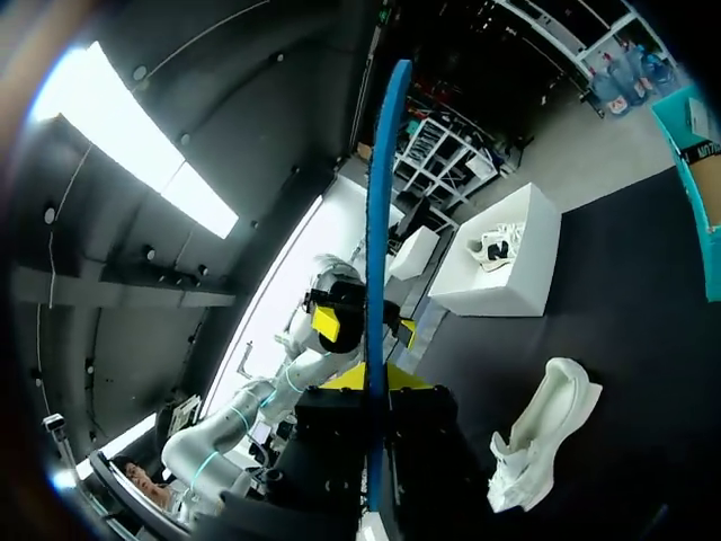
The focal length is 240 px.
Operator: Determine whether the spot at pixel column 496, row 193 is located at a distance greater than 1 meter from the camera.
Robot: yes
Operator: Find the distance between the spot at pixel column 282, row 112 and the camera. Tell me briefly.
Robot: Somewhere near 2.80 meters.
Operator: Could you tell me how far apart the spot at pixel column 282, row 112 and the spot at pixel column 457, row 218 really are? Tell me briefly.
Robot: The distance is about 3.46 meters.
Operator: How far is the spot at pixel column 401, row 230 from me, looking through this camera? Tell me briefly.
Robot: That's 3.85 meters.
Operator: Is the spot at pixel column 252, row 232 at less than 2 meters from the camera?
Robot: no
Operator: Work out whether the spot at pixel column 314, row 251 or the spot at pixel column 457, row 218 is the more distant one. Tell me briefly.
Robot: The spot at pixel column 314, row 251, I'd say.
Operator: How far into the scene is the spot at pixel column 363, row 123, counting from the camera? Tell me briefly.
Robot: I'd estimate 3.97 meters.
